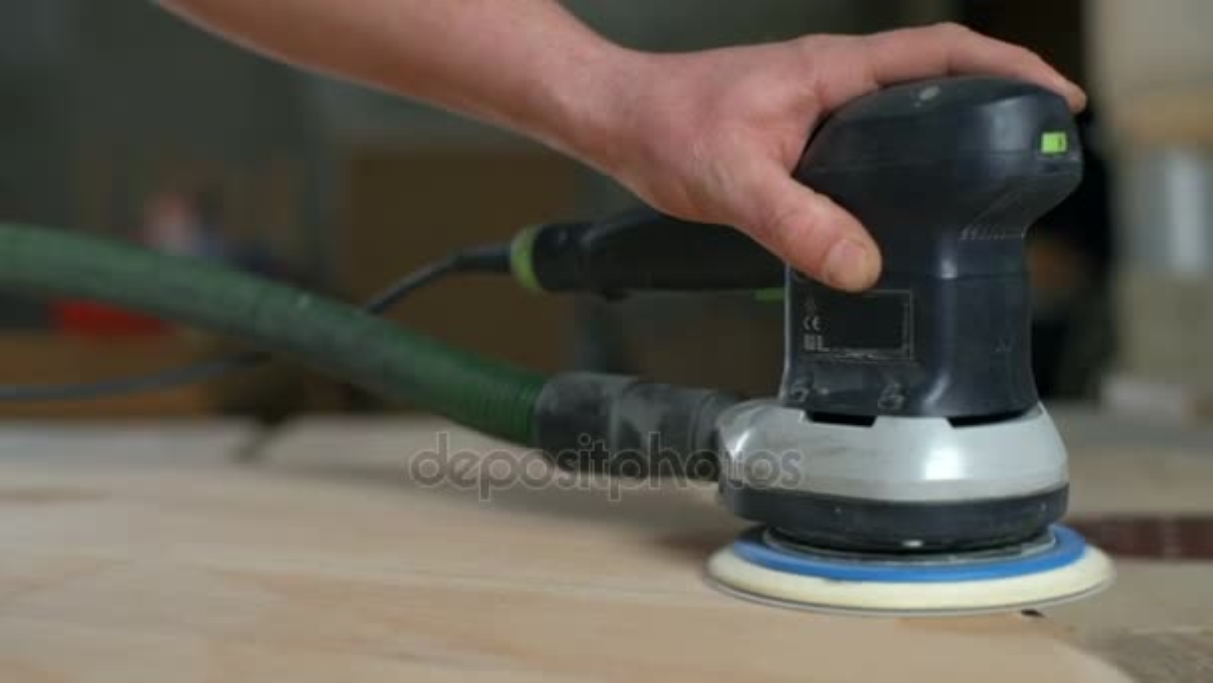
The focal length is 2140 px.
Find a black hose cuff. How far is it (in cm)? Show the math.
Location: (629, 426)
Edge pixels: (535, 416), (715, 436)
Size in pixels = sqrt((715 - 535)^2 + (436 - 416)^2) = 181 px
Actual size: about 7.8 cm
Distance from the camera = focal length * actual size / size in pixels = 2140 * 7.8 / 181 = 92.2 cm
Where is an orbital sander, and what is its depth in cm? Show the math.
Location: (872, 366)
Edge pixels: (852, 606), (896, 86)
Size in pixels = sqrt((896 - 852)^2 + (606 - 86)^2) = 522 px
Actual size: about 19.1 cm
Distance from the camera = focal length * actual size / size in pixels = 2140 * 19.1 / 522 = 78.3 cm
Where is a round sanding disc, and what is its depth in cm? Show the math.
Location: (910, 580)
Edge pixels: (711, 580), (1110, 580)
Size in pixels = 1110 - 711 = 399 px
Actual size: about 14.6 cm
Distance from the camera = focal length * actual size / size in pixels = 2140 * 14.6 / 399 = 78.3 cm
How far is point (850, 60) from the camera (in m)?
0.799
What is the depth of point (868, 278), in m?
0.767
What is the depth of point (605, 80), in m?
0.828
